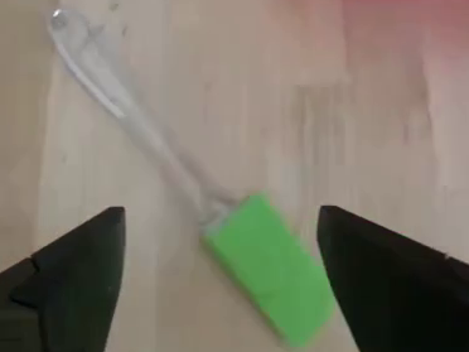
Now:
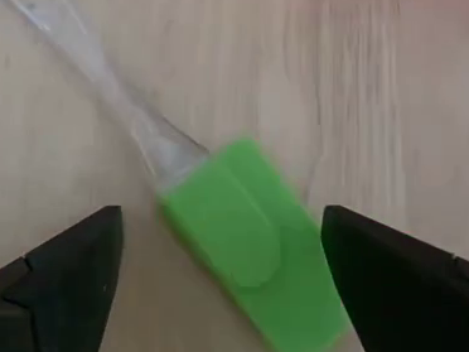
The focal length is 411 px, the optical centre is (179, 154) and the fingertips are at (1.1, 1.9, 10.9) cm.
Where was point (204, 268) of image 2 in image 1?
[234, 282]
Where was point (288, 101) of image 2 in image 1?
[285, 167]
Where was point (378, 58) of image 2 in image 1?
[342, 134]
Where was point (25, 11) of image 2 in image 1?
[107, 104]
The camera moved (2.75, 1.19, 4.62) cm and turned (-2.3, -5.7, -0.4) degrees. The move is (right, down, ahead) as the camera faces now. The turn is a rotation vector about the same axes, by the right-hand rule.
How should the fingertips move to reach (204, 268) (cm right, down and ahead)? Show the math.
Same point in image 1: (234, 282)
Lens distortion: small
With the camera's turn undone = (234, 282) rotated by (2.3, 5.7, 0.4) degrees = (275, 267)
Shift in x = 275 − 204 = 71 px
Pixels from centre = 275 − 179 = 96 px
Depth = (focal length × move right − pixels from centre × move ahead) / shift = (411 × 2.75 − 96 × 4.62) / 71 = (1130.25 − 443.52) / 71 = 686.73 / 71 = 9.7 cm
Right of the camera = (x − centre x) × depth / focal length = (204 − 179) × 9.7 / 411 = 0.6 cm
Down from the camera = (y − centre y) × depth / focal length = (268 − 154) × 9.7 / 411 = 2.7 cm
From the fingertips = (right, down, depth) − fingertips = (0.6, 2.7, 9.7) − (1.1, 1.9, 10.9) = (-0.5, 0.8, -1.2) cm
Between the fingers? yes
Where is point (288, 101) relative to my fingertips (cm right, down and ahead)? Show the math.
Same point in image 1: (285, 167)
Lens distortion: small
With the camera's turn undone = (285, 167) rotated by (2.3, 5.7, 0.4) degrees = (330, 152)
Shift in y = 152 − 101 = 51 px
Pixels from centre = 152 − 154 = -2 px
Depth = (focal length × move down − pixels from centre × move ahead) / shift = (411 × 1.19 − (-2) × 4.62) / 51 = (489.09 − (-9.24)) / 51 = 498.33 / 51 = 9.8 cm
Right of the camera = (x − centre x) × depth / focal length = (288 − 179) × 9.8 / 411 = 2.6 cm
Down from the camera = (y − centre y) × depth / focal length = (101 − 154) × 9.8 / 411 = -1.3 cm
From the fingertips = (right, down, depth) − fingertips = (2.6, -1.3, 9.8) − (1.1, 1.9, 10.9) = (1.5, -3.2, -1.1) cm
Between the fingers? no
